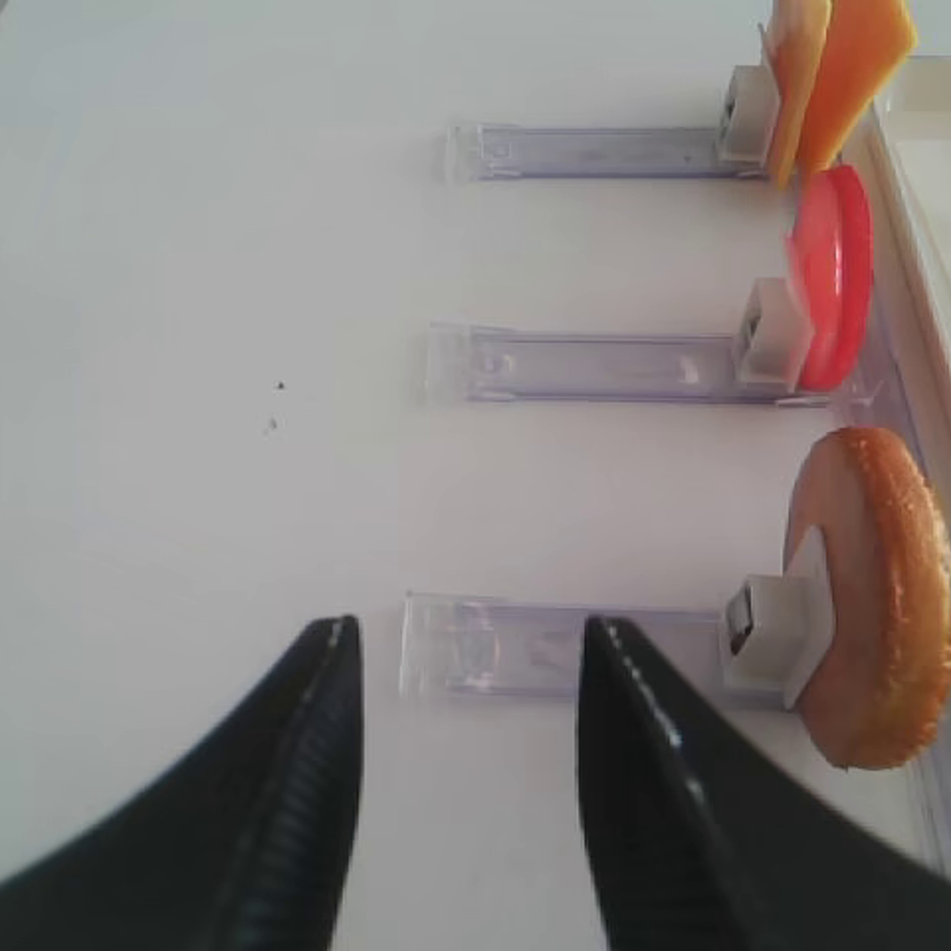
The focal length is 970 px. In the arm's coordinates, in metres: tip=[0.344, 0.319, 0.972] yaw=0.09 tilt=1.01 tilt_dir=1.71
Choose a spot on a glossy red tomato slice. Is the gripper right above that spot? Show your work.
Glossy red tomato slice: at (835, 276)
Going straight down, the gripper lands at: (515, 939)
Gap right in the picture: about 0.121 m
Gap up in the picture: about 0.194 m
Picture right, in the arm's axes = (cos(yaw), sin(yaw)) = (cos(0.09), sin(0.09)) = (0.996, 0.090)
Picture up, in the arm's axes = (-sin(yaw), cos(yaw)) = (-0.090, 0.996)
Move = gap right * picture right + gap up * picture up = 0.121 * (0.996, 0.090) + 0.194 * (-0.090, 0.996) = (0.103, 0.204) m
Goal = tip + move = (0.344, 0.319) + (0.103, 0.204) = (0.447, 0.523) m
Distance to move = sqrt(0.103^2 + 0.204^2) = 0.229 m
Lined up (within 0.02 m)? 0.229 >= 0.02, so no
